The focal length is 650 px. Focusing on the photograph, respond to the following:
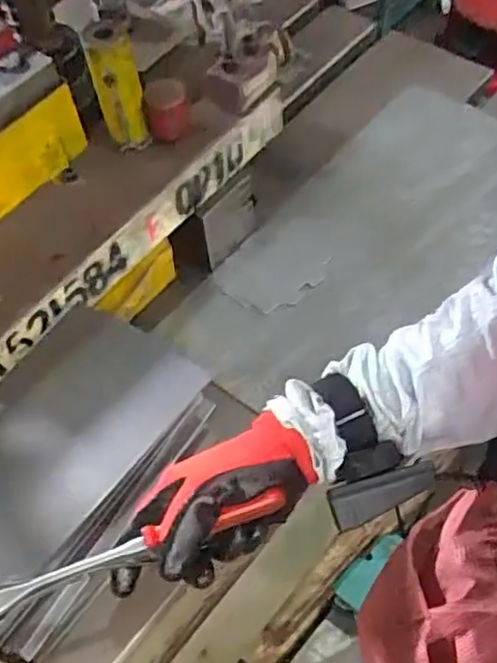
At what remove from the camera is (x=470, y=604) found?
433 millimetres

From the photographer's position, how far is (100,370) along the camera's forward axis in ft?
1.812

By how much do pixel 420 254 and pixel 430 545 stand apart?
330mm

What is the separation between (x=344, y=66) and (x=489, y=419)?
668mm

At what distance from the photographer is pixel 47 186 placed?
65.3 centimetres

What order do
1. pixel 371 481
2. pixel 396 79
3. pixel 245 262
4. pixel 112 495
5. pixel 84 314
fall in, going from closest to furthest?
pixel 371 481 → pixel 112 495 → pixel 84 314 → pixel 245 262 → pixel 396 79

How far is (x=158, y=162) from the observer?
26.78 inches

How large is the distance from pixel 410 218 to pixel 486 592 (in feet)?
1.554

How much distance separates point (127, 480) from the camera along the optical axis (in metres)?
0.480

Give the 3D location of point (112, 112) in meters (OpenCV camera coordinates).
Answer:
(-0.122, -0.191, 0.647)

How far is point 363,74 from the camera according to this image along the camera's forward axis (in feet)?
3.159

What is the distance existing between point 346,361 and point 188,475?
12.9cm

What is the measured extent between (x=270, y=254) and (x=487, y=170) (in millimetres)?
296

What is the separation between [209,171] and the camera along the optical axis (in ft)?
2.244

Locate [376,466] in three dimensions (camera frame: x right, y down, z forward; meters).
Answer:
(0.082, 0.087, 0.403)

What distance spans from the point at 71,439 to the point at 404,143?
1.871ft

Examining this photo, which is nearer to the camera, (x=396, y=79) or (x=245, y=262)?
(x=245, y=262)

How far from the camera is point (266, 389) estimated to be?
65.9 cm

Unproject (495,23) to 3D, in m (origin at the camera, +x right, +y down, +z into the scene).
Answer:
(0.456, -0.547, 1.308)

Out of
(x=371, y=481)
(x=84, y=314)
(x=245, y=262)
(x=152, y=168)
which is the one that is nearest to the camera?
(x=371, y=481)

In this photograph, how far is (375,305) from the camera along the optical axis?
711mm

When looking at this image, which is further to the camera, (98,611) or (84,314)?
(84,314)

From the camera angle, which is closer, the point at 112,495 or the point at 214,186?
the point at 112,495
